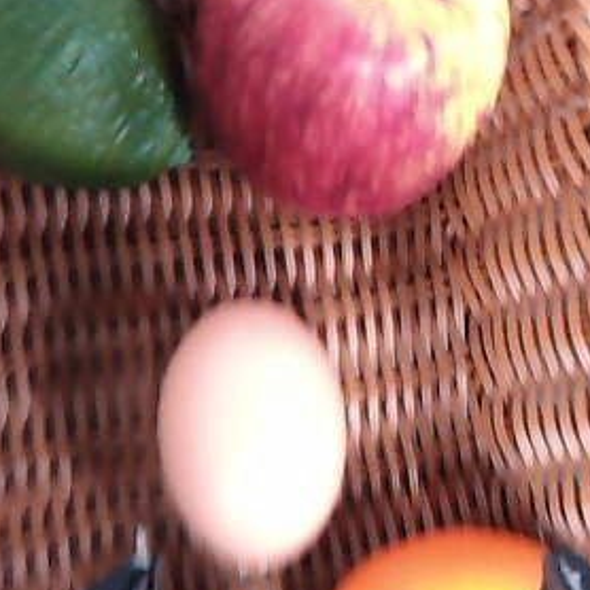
### Tell me if the egg would slide into a 9 centimetres opening without touching the sides.
a: Yes
b: No
a: Yes

### Depth to the egg, please.
a: 21.2 centimetres
b: 10.2 centimetres
a: 21.2 centimetres

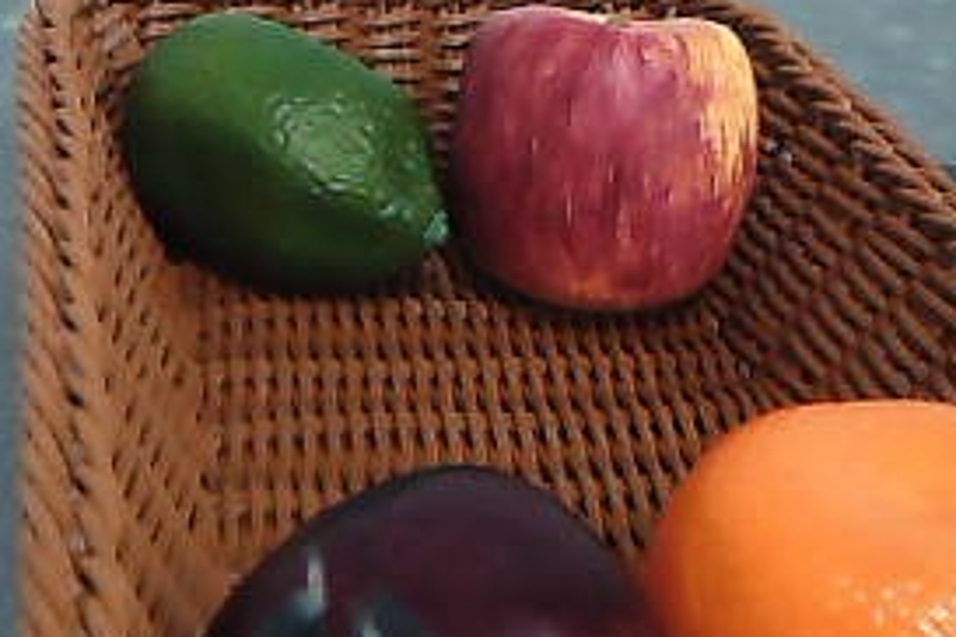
### Tell me if the apple at (607, 134) would slide into a 3 centimetres opening without touching the sides.
a: Yes
b: No
b: No

### Depth to the apple at (607, 134), please.
a: 17.6 centimetres
b: 34.2 centimetres
b: 34.2 centimetres

